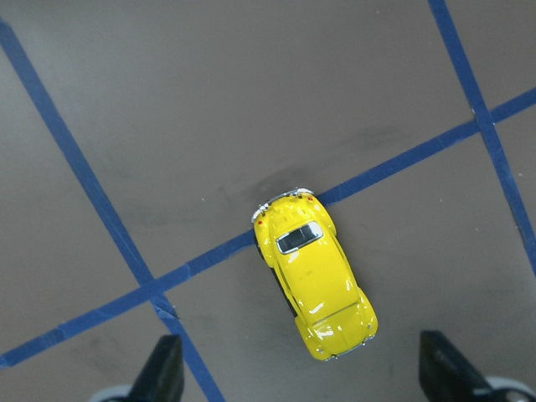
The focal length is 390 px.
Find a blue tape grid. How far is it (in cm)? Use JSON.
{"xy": [155, 286], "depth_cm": 24.7}
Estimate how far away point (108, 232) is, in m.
0.24
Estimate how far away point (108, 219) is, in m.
0.24
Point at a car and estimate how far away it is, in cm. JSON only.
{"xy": [296, 242], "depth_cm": 21.9}
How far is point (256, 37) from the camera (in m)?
0.23
